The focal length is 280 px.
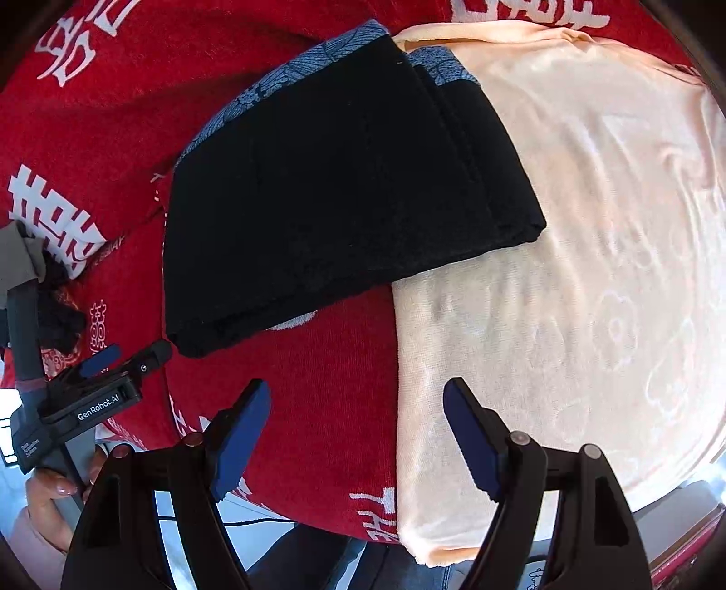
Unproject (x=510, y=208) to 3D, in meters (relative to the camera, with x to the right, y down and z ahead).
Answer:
(0.079, -0.052, 0.122)

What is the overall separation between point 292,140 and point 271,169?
0.024 metres

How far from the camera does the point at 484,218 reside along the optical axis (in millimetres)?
125

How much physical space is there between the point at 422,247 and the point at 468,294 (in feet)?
0.151

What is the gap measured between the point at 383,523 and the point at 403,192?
0.250 m

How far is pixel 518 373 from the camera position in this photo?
147 millimetres

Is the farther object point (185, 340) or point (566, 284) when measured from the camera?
point (185, 340)

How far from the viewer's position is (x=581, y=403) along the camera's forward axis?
0.423ft

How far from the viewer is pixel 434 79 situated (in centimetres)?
12.6

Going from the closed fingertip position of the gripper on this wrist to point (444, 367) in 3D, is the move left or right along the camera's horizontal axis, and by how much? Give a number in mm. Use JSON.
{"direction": "right", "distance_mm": 53}

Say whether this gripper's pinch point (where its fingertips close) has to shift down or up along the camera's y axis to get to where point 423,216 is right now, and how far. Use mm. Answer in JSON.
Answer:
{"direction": "up", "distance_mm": 83}

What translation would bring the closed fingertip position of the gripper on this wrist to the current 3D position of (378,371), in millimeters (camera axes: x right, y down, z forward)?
(13, 6, 53)

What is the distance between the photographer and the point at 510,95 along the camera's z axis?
0.485 feet

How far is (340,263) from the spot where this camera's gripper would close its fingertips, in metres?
0.068

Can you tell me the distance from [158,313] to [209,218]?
0.265m

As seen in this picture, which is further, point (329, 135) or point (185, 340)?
point (185, 340)

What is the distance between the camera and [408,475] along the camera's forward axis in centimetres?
17.3

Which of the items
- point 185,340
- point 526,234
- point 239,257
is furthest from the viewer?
point 185,340

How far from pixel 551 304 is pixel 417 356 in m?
0.092

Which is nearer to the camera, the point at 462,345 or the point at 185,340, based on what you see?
the point at 462,345

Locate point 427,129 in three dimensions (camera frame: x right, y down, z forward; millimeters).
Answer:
(39, -100, 129)

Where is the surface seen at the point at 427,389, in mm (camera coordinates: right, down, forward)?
(45, 51, 167)

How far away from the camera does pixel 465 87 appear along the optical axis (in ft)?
0.405

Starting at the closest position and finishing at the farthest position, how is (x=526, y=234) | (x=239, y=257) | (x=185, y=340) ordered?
(x=526, y=234)
(x=239, y=257)
(x=185, y=340)

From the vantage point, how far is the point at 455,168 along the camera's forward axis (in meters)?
0.126

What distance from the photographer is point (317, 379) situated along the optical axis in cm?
20.2

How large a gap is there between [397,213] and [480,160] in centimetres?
5.6
